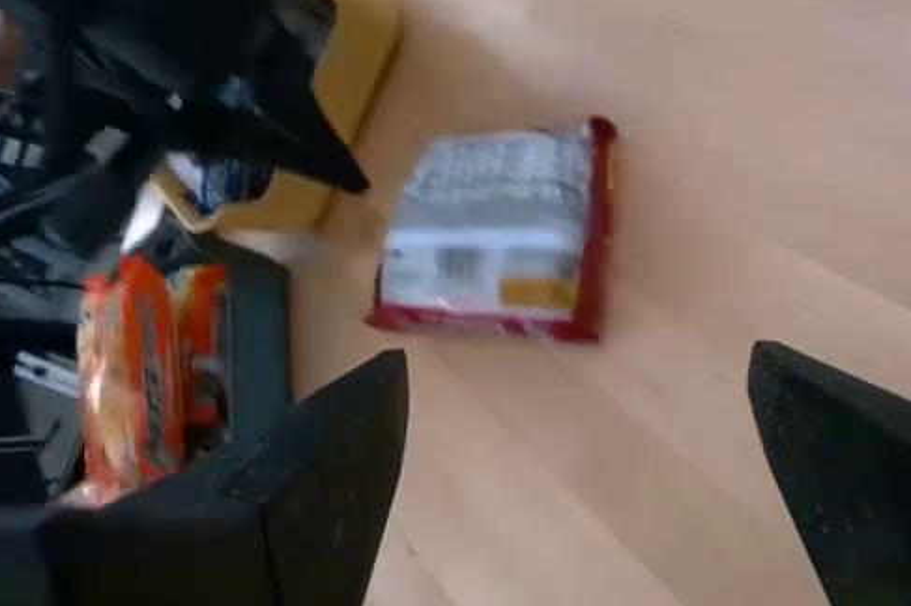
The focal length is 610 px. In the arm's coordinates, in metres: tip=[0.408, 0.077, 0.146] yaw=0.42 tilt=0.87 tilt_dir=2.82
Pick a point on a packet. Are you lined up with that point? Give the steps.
Packet: pixel (502, 232)
Spot straight below the gripper: (826, 380)
Error right in the picture: about -0.124 m
Error up in the picture: about 0.068 m
Picture right, in the arm's axes = (cos(yaw), sin(yaw)) = (cos(0.42), sin(0.42)) = (0.913, 0.408)
Picture up, in the arm's axes = (-sin(yaw), cos(yaw)) = (-0.408, 0.913)
Move = error right * picture right + error up * picture up = -0.124 * (0.913, 0.408) + 0.068 * (-0.408, 0.913) = (-0.141, 0.011) m
Target = tip + move = (0.408, 0.077) + (-0.141, 0.011) = (0.267, 0.088) m
Distance to move = sqrt((-0.141)^2 + 0.011^2) = 0.141 m
Lined up (within 0.02 m)? 0.141 >= 0.02, so no
